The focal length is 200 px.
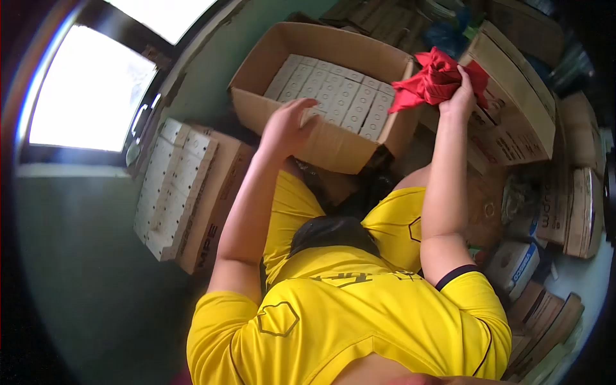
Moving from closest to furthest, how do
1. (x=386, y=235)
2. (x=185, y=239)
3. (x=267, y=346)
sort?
1. (x=267, y=346)
2. (x=386, y=235)
3. (x=185, y=239)

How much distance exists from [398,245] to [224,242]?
36.6 centimetres

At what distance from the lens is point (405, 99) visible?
412 millimetres

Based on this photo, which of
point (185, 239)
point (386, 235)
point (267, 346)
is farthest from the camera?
point (185, 239)

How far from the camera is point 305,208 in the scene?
0.528 m

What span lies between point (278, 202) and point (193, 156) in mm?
299

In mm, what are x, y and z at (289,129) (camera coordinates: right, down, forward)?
(-54, -128, 353)

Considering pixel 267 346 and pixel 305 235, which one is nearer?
pixel 267 346

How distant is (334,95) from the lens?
63.2 cm

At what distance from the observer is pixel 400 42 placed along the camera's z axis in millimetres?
677

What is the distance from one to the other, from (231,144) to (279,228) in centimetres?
27.4

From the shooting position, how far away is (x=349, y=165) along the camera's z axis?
522mm

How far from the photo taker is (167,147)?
45.4 cm

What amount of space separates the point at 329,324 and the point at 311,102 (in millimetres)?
373

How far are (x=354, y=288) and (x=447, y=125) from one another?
0.338 meters

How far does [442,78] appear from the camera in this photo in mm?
267

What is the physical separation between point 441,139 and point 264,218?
1.247ft

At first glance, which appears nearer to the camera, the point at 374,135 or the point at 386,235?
the point at 386,235

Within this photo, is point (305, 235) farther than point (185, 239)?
No

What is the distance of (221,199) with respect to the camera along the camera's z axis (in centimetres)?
52.7

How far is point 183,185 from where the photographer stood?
0.507m

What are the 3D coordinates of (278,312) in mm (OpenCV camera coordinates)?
(-50, 141, 208)

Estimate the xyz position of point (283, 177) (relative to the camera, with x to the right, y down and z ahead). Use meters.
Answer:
(-0.094, -0.055, 0.522)
